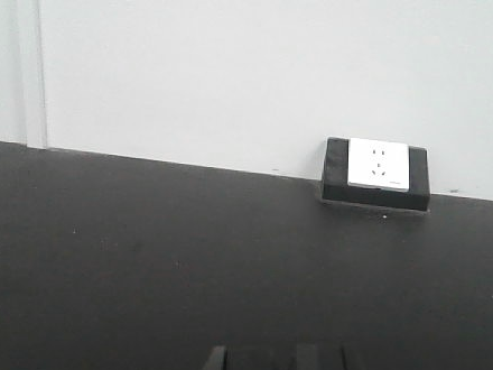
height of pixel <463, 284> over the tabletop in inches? roughly 0.0 in
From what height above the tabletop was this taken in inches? roughly 10.0 in
